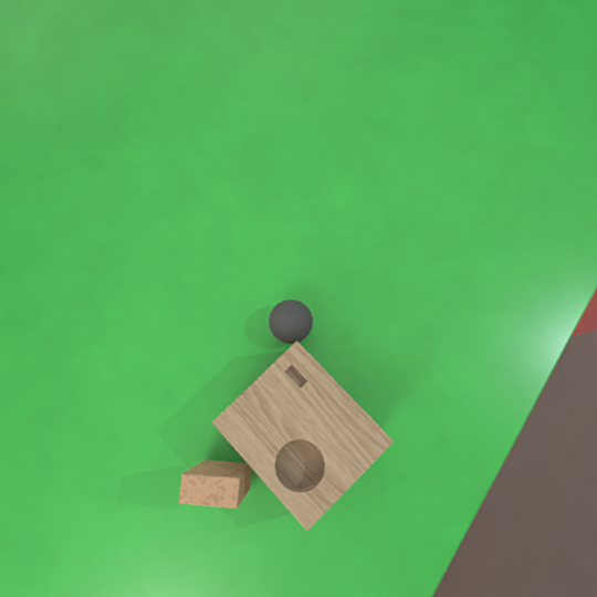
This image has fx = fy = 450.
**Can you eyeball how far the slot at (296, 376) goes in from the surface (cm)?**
0.6 centimetres.

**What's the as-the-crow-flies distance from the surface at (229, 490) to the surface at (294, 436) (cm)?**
6.0 centimetres.

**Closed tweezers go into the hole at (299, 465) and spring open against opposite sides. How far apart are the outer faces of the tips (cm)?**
3.7 centimetres.

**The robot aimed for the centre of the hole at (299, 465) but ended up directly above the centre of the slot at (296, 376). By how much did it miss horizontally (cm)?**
6.6 centimetres.

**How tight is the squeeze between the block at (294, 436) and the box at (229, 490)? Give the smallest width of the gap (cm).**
0.9 centimetres.

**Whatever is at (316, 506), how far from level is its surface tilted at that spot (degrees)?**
0 deg.

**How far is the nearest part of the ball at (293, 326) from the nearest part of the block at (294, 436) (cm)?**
0.4 centimetres.

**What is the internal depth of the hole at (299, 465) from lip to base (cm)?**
1.7 centimetres.

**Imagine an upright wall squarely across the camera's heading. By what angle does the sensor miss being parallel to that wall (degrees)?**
77 deg.

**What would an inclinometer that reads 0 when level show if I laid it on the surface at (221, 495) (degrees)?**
0 deg.

